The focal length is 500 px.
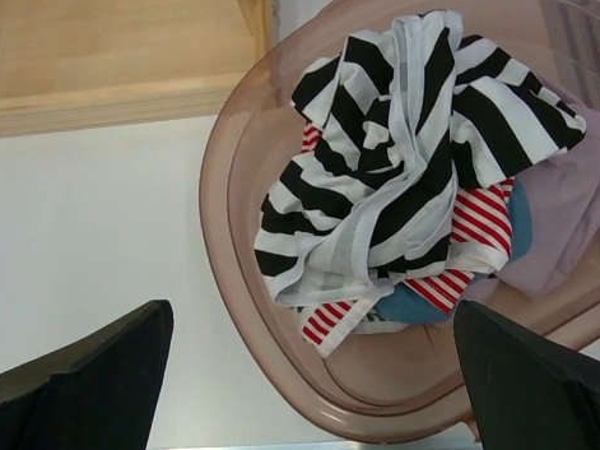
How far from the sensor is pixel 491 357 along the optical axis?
11.6cm

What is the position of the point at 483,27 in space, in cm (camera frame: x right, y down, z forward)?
(18.0, -19.4, 49.0)

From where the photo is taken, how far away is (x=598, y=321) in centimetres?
35.0

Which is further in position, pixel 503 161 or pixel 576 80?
pixel 576 80

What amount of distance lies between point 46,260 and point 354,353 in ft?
1.14

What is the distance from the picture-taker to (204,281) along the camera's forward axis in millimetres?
504

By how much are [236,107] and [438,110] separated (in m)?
0.17

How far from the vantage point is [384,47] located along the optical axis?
36.0cm

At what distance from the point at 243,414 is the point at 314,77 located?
0.30 metres

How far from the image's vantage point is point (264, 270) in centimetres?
40.8

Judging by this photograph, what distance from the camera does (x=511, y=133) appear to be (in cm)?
34.0

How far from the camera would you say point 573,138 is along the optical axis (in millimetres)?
339

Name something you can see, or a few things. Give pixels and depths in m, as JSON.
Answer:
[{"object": "lilac garment", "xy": [586, 193], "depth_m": 0.432}, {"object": "translucent brown basin", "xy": [223, 153], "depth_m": 0.422}]

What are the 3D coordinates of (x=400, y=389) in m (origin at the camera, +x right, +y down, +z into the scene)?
(0.085, 0.139, 0.412)

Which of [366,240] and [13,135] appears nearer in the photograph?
[366,240]

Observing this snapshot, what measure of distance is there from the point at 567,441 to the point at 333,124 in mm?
319

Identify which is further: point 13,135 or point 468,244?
point 13,135

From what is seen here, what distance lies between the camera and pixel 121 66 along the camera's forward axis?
60.4 cm
